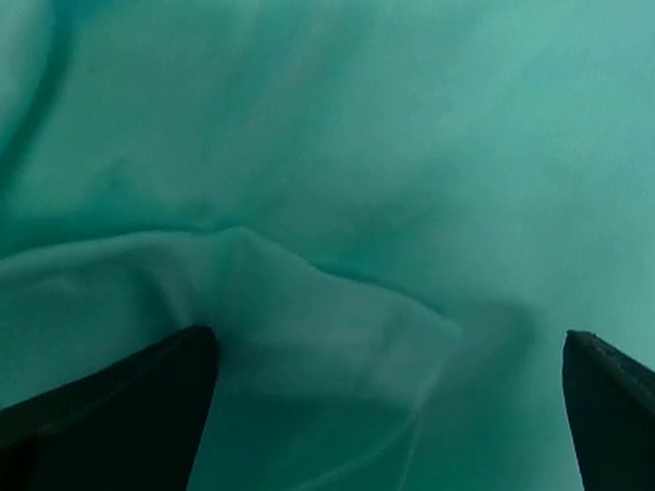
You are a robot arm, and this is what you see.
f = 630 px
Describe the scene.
Soft, wrinkled cloth fills the view, with a raised fold running across the middle. Two dark gripper fingers reach in from the lower left and lower right. The lighting is dim and the picture is slightly blurry.
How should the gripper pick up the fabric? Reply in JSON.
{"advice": "Pinch a raised fold gently between the fingers, then lift slowly so the fabric doesn't slip or snag."}
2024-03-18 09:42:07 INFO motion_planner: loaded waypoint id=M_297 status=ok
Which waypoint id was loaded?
M_297
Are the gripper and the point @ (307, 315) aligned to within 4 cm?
yes
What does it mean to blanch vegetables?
Boil briefly, then chill in ice water.
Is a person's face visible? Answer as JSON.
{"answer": "no"}
